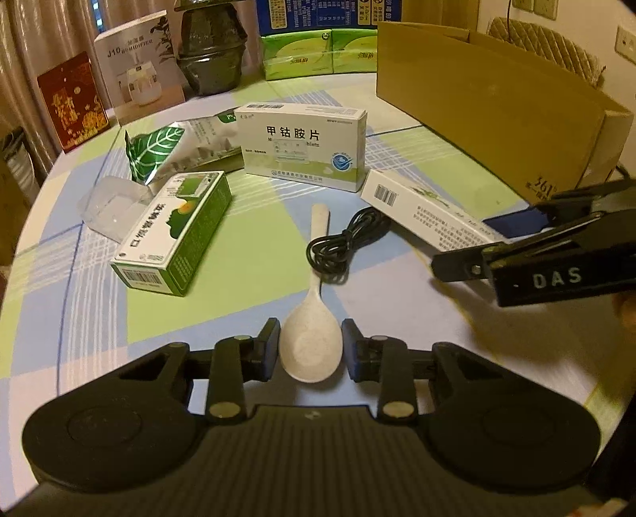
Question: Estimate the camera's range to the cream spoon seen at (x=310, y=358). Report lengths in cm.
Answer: That's 14.6 centimeters.

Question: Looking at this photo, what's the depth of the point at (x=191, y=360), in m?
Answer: I'd say 0.091 meters.

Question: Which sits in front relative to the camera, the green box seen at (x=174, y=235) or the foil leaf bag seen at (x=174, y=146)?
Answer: The green box is the nearer one.

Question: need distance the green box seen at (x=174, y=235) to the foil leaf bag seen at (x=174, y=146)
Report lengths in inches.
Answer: Roughly 4.3 inches in a straight line.

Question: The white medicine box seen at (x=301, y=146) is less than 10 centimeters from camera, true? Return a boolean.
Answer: False

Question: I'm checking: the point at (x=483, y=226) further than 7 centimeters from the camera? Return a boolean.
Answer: True

